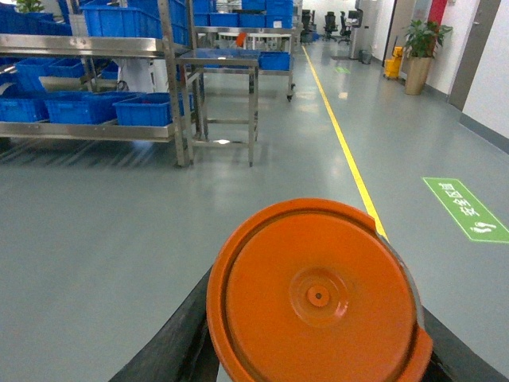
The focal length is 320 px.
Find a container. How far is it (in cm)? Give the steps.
Location: (310, 290)
Edges: (207, 290), (416, 290)
Apparent size = 416 - 207 = 209 px
Actual size ≈ 4.5 cm
Distance = focal length * actual size / apparent size = 320 * 4.5 / 209 = 6.9 cm
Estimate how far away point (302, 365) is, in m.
0.063
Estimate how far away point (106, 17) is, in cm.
182.5
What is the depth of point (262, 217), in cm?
7.2
